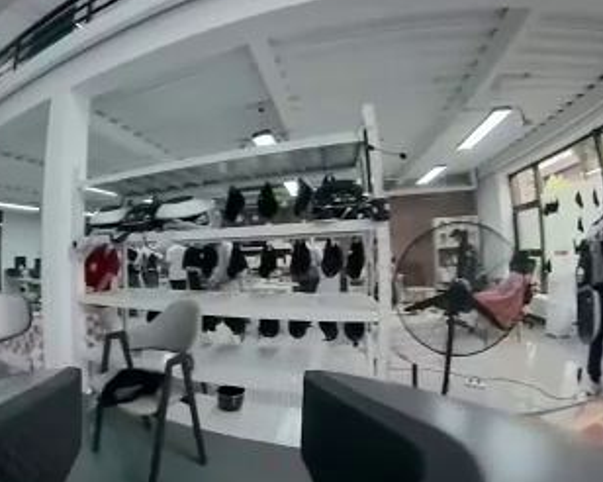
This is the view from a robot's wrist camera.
[INFO] depth to the chair @ (175, 328): 1.33 metres
[INFO] straight-line distance the chair @ (175, 328) to the point at (320, 55): 2.33 metres
[INFO] distant one of the point at (320, 55), the point at (380, 175): The point at (320, 55)
[INFO] 3D dist the point at (275, 232) to the point at (380, 175): 0.56 metres
